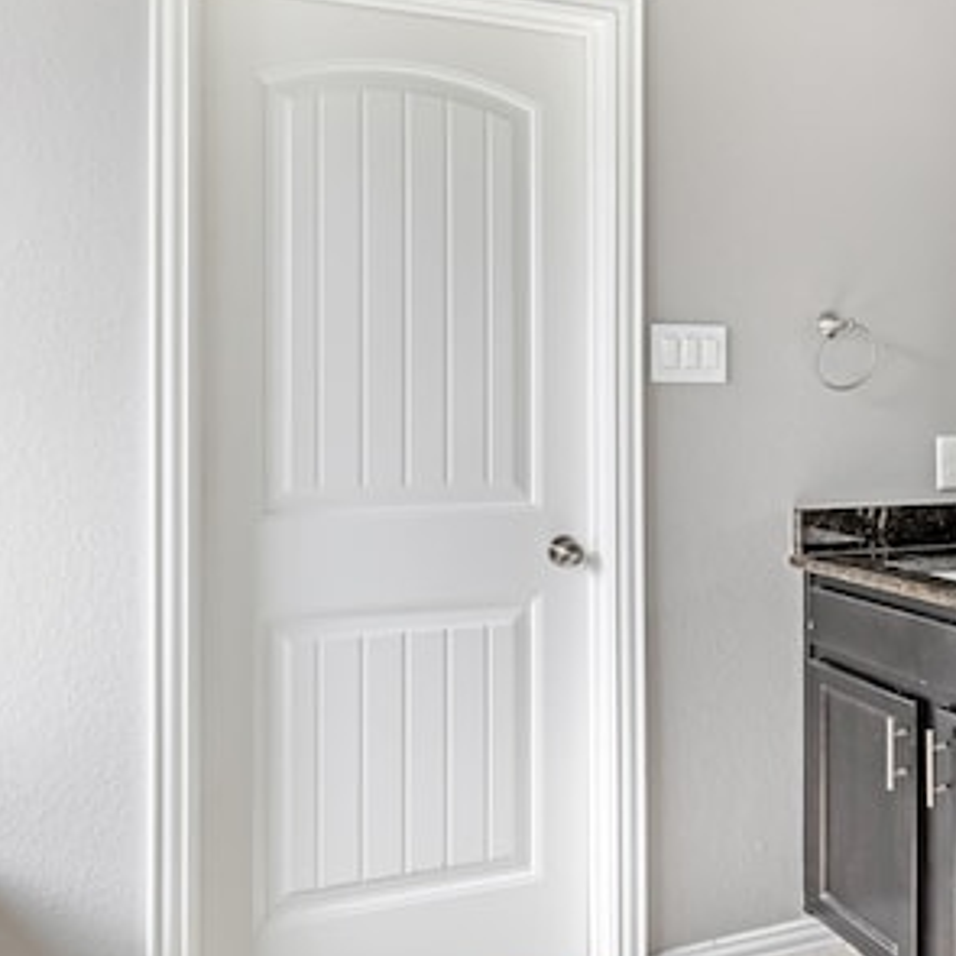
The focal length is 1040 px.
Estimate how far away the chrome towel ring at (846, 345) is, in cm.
230.9
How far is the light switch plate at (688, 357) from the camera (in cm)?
216.4
